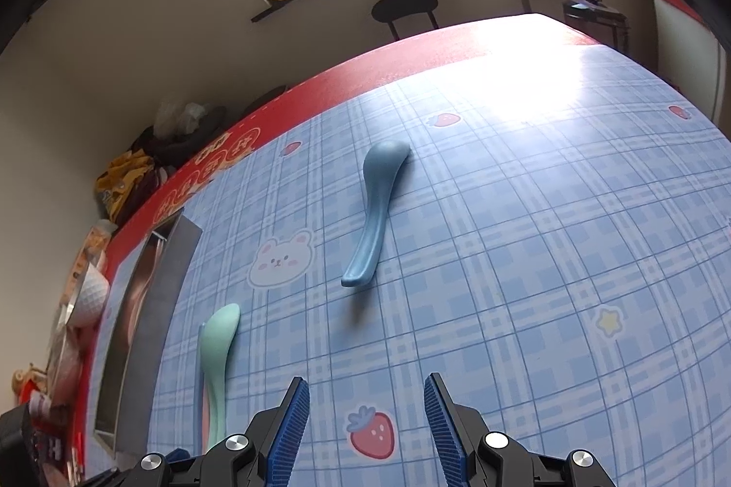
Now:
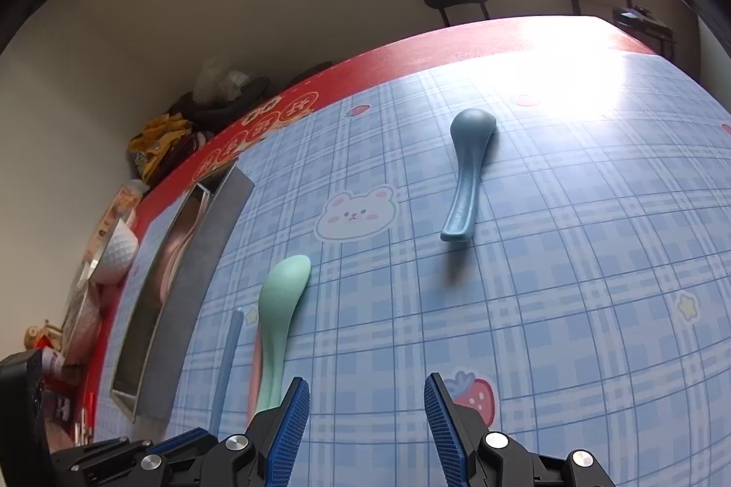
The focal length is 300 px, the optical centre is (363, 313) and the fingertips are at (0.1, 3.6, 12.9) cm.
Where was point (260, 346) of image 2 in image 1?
[204, 389]
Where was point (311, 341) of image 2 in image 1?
[246, 382]
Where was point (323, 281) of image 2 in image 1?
[253, 327]
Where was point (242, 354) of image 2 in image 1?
[194, 395]
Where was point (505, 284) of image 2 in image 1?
[403, 321]
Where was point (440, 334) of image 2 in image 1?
[345, 373]
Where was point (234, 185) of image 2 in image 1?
[183, 234]
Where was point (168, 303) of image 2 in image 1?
[133, 350]
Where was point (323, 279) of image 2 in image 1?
[254, 325]
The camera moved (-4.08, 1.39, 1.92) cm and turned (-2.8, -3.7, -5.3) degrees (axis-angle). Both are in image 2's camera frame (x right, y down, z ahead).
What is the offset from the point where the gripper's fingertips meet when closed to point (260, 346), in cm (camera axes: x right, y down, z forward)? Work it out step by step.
Match in image 1: (204, 389)
Lens distortion: too large to triangulate
Estimated depth ~ 19.2 cm
Right of the camera ~ -6.9 cm
Down from the camera ~ 2.2 cm
Offset = (right, down, depth) - fingertips = (-6.9, 2.2, 19.2) - (0.1, 3.6, 12.9) = (-7.0, -1.4, 6.3) cm
Between the fingers? no
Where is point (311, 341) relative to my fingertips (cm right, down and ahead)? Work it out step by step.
Match in image 1: (246, 382)
Lens distortion: too large to triangulate
Estimated depth ~ 18.3 cm
Right of the camera = (x - centre x) * depth / focal length = (311 - 363) * 18.3 / 300 = -3.2 cm
Down from the camera = (y - centre y) * depth / focal length = (341 - 313) * 18.3 / 300 = 1.7 cm
Offset = (right, down, depth) - fingertips = (-3.2, 1.7, 18.3) - (0.1, 3.6, 12.9) = (-3.3, -1.9, 5.4) cm
Between the fingers? no
